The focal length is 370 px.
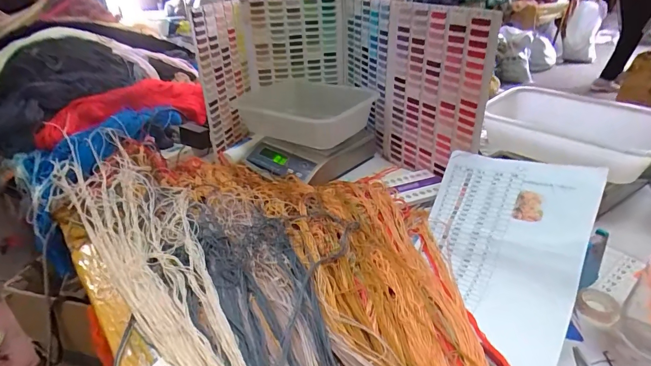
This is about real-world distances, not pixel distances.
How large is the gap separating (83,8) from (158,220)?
805mm

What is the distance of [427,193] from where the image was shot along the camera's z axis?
2.100ft

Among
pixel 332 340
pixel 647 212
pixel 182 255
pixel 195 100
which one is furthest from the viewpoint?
pixel 195 100

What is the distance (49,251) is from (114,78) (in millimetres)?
411

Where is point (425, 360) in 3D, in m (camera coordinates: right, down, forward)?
(0.103, 0.183, 0.381)

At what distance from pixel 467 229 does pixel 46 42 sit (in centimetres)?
96.5

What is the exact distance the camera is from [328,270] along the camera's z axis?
1.606 ft

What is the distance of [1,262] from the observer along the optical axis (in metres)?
1.46

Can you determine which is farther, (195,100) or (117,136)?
(195,100)

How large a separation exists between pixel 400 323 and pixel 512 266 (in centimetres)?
17.5

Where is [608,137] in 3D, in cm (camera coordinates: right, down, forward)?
(53.6, -8.7, 70.1)

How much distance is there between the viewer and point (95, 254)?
56.8 centimetres

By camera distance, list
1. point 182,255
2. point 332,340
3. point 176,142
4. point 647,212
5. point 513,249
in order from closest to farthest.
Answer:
point 332,340, point 513,249, point 182,255, point 647,212, point 176,142

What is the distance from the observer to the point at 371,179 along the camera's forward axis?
2.286 feet

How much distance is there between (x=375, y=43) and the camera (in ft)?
2.39

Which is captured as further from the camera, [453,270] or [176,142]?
[176,142]

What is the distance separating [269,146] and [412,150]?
0.983ft

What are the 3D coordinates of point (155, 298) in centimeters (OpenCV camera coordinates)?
(-22.4, 15.2, 48.5)

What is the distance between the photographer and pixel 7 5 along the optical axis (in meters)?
1.41

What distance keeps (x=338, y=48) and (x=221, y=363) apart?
29.93 inches

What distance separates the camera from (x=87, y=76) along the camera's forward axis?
848mm

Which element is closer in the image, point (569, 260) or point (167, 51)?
point (569, 260)

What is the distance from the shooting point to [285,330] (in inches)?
16.39
